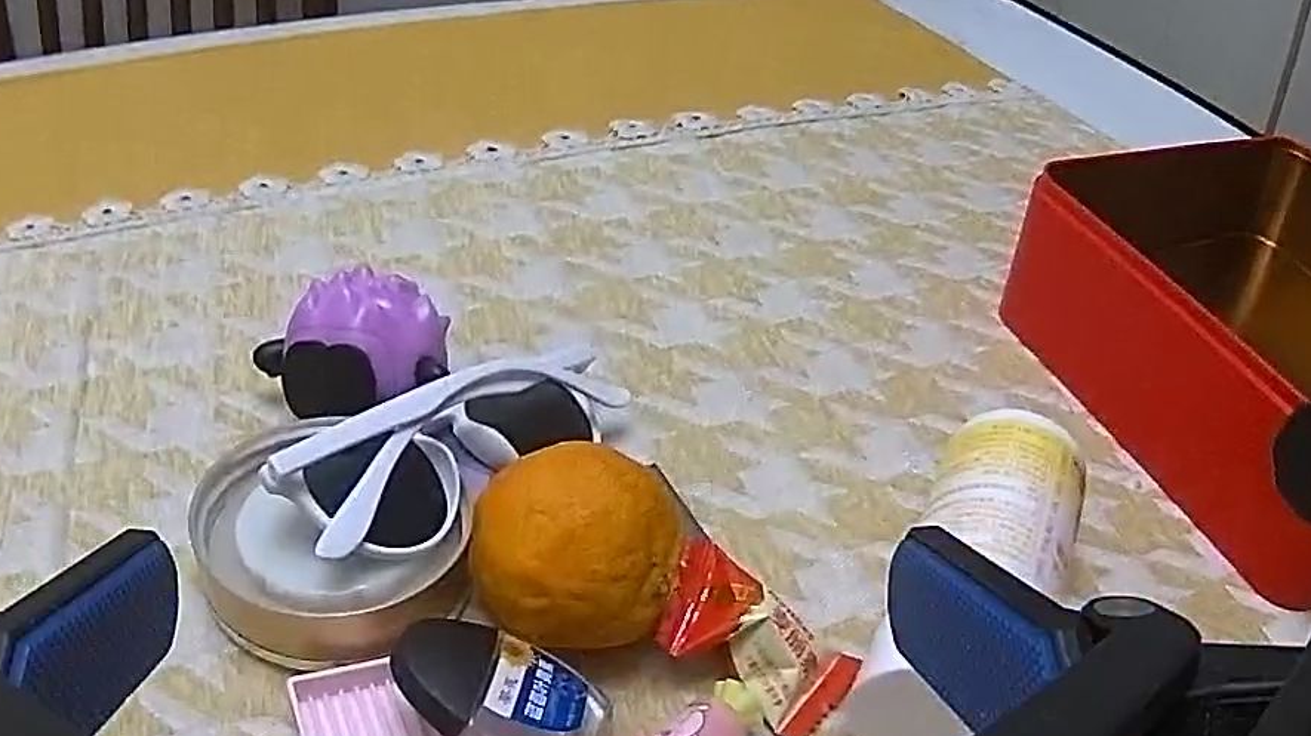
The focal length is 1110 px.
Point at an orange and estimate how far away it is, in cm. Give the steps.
Pixel: (575, 533)
Edge pixels: (471, 534), (677, 558)
Apparent span = sqrt((677 - 471)**2 + (558 - 534)**2) = 207 px
Physical span ~ 5.0 cm
Depth = focal length * physical span / apparent span = 1110 * 5.0 / 207 = 26.8 cm
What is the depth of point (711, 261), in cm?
44.1
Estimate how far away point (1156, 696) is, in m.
0.076
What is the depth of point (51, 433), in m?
0.340
